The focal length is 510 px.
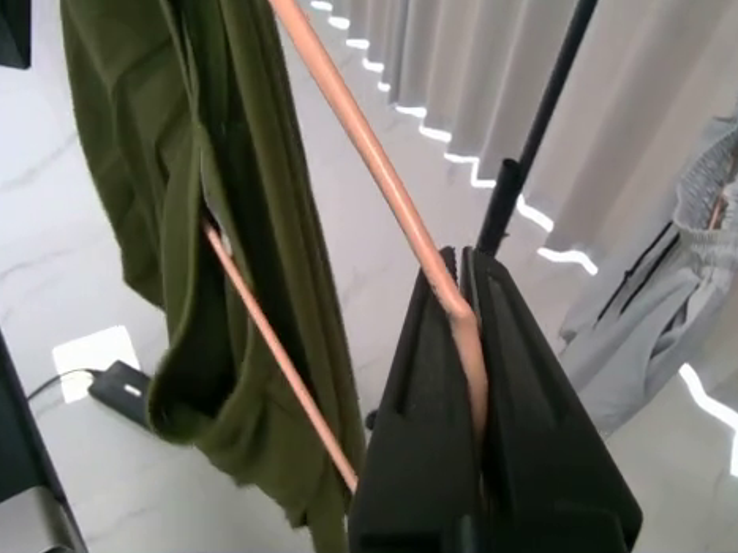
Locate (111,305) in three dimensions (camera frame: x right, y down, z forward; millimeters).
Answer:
(-679, 76, 1406)

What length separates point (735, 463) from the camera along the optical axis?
125.0 centimetres

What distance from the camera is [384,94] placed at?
7.046ft

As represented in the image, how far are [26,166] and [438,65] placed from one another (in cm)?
140.6

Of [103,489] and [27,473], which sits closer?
[27,473]

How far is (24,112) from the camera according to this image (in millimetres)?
1847

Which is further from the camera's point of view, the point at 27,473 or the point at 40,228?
the point at 40,228

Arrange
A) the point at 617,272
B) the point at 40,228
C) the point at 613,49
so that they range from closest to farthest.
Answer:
the point at 617,272
the point at 613,49
the point at 40,228

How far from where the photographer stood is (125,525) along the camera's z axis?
3.506 feet

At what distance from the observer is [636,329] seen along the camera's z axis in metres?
0.53

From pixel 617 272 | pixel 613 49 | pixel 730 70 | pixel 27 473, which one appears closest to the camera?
pixel 27 473

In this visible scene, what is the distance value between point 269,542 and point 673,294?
948 mm

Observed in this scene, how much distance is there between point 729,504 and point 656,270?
104.9 cm

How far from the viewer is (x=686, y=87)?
112.6 cm

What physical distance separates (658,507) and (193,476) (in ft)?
3.58

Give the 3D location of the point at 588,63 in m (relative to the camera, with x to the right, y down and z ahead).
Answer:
(0.602, -0.586, 1.347)

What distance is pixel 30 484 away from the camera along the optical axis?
1.293 feet

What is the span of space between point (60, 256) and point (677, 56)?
1.67 metres

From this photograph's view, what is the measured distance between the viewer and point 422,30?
72.37 inches

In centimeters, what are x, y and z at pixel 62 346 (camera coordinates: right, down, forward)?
(-75.2, 17.3, 131.5)

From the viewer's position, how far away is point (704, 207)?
470mm

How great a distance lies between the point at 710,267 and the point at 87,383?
1304 mm

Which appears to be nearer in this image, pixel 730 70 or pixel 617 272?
pixel 617 272
